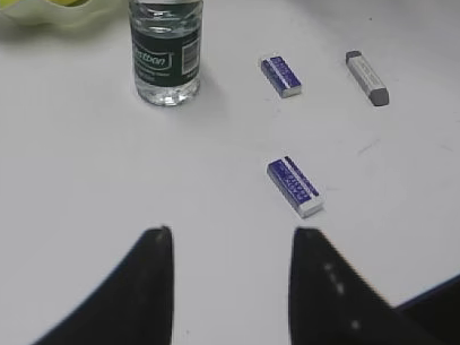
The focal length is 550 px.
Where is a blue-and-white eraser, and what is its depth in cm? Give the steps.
Position in the image: (284, 172)
Opposite edges: (275, 160), (314, 212)
Apparent size = sqrt((314 - 275)^2 + (212 - 160)^2) = 65 px
Actual size ≈ 5.0 cm
Distance from the camera = focal length * actual size / apparent size = 550 * 5.0 / 65 = 42.3 cm
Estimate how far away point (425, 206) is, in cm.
43.1
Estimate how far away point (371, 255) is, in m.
0.399
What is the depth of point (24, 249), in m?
0.386
